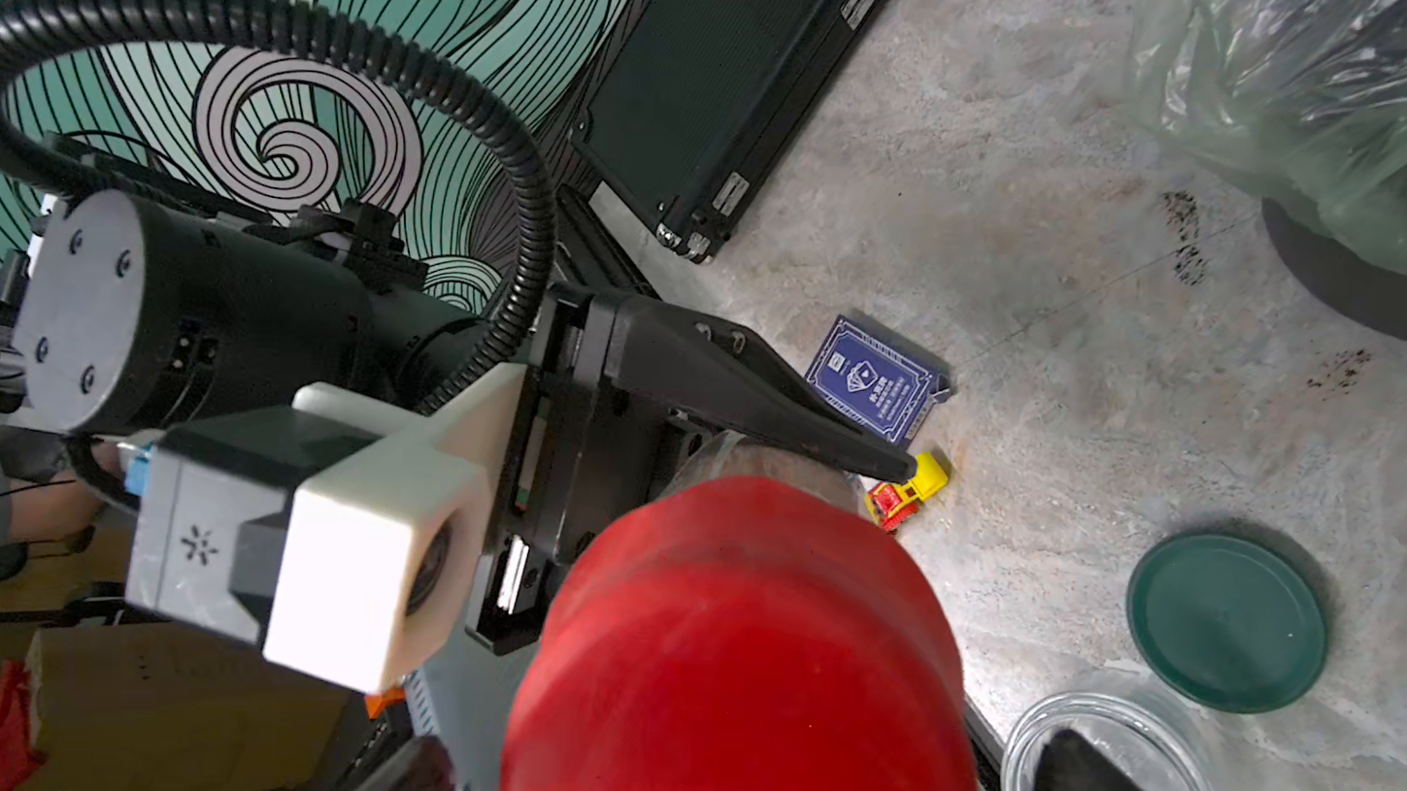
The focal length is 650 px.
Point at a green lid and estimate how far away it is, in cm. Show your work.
Pixel: (1227, 618)
Edge pixels: (1189, 697), (1264, 548)
Span in the image = √((1264 - 1189)² + (697 - 548)²) = 167 px
Physical span ≈ 7.8 cm
Depth = focal length · physical span / span in the image = 650 · 7.8 / 167 = 30.4 cm
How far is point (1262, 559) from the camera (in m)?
0.318
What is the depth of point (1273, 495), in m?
0.336
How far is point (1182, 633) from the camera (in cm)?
33.3
